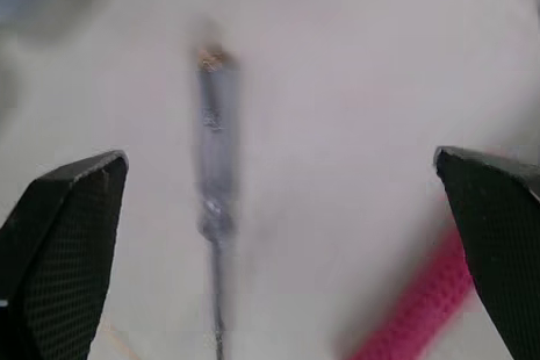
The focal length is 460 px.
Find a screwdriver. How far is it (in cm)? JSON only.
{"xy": [215, 71], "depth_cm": 17.5}
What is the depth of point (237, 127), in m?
0.177
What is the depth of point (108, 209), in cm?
9.0
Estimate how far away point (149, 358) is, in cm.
17.6
